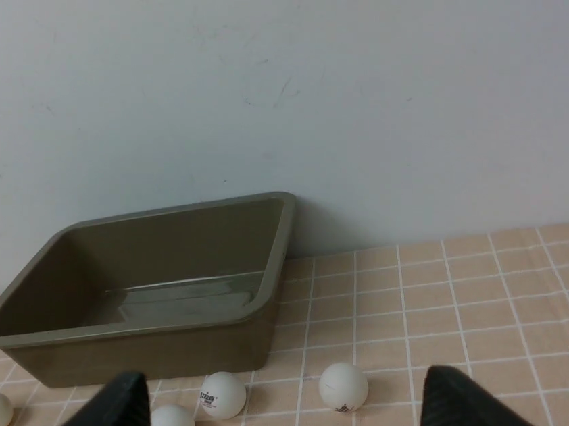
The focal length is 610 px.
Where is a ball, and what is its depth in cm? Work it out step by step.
Position in the image: (341, 380)
Edges: (321, 376), (366, 398)
Apparent size = sqrt((366 - 321)^2 + (398 - 376)^2) = 50 px
Real size: about 3.9 cm
Depth = focal length * real size / apparent size = 610 * 3.9 / 50 = 47.6 cm
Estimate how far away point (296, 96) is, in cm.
62.5
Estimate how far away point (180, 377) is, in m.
0.595
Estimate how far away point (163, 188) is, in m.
0.713
